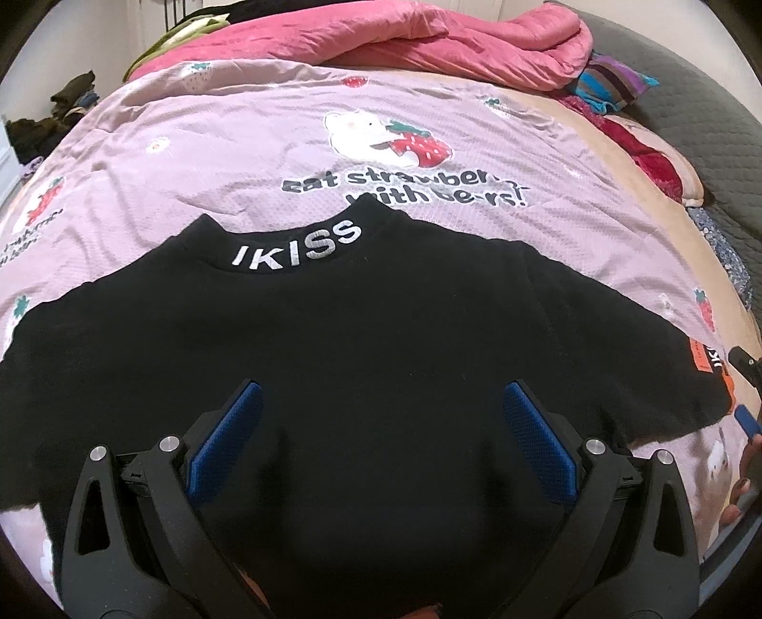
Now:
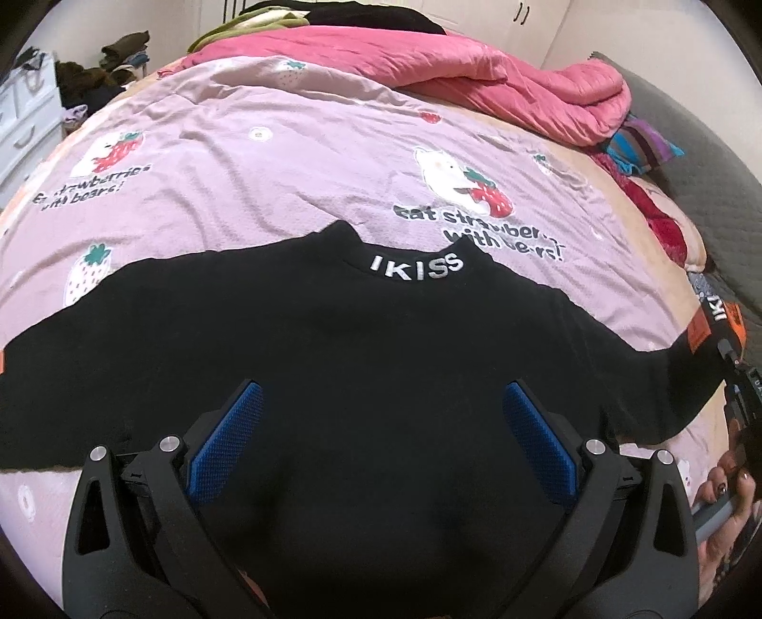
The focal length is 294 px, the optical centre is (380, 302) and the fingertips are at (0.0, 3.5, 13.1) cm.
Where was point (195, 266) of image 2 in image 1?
[73, 302]
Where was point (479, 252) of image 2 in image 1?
[388, 211]
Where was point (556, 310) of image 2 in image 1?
[519, 270]
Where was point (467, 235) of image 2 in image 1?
[375, 194]
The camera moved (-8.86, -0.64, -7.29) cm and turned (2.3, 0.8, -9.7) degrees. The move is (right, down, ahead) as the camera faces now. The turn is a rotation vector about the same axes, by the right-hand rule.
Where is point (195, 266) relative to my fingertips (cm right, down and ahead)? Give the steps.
Same point in image 1: (73, 302)
Lens distortion: too large to triangulate
Depth by eye ~ 20.4 cm
Right of the camera ~ -15.1 cm
Down from the camera ~ -2.9 cm
From the fingertips = (right, down, depth) - fingertips = (-15.1, -2.9, 20.4) - (0.0, 3.5, 13.1) = (-15.1, -6.4, 7.3) cm
Between the fingers? no
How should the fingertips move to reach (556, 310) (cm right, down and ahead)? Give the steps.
Same point in image 1: (519, 270)
Lens distortion: too large to triangulate
Depth by eye ~ 27.3 cm
Right of the camera ~ 18.8 cm
Down from the camera ~ 0.8 cm
From the fingertips = (right, down, depth) - fingertips = (18.8, 0.8, 27.3) - (0.0, 3.5, 13.1) = (18.8, -2.7, 14.2) cm
Between the fingers? no
